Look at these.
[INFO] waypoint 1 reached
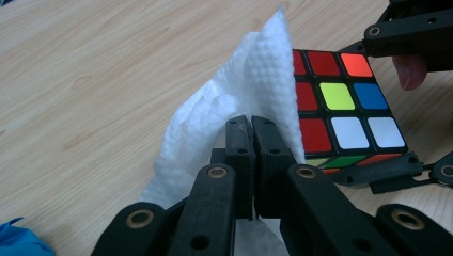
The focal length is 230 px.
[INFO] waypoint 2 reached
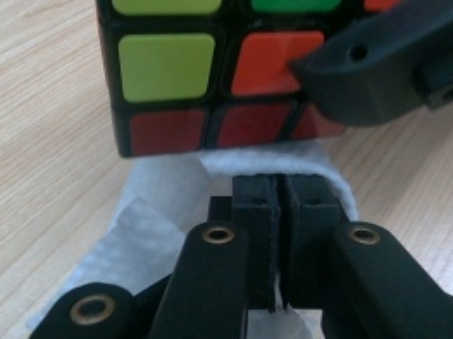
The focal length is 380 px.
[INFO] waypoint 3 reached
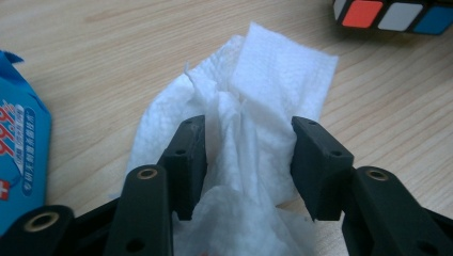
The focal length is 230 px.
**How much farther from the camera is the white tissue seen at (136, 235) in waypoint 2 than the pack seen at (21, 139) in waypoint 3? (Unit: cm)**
3.2

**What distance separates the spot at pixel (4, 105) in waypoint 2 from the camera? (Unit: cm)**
15.6

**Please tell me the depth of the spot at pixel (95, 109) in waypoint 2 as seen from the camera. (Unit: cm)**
15.4

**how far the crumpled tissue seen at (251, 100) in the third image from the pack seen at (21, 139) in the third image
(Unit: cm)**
9.3

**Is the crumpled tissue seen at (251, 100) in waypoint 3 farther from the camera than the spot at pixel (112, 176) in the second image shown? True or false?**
False

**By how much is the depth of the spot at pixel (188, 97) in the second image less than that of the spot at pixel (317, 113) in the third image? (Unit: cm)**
5.0

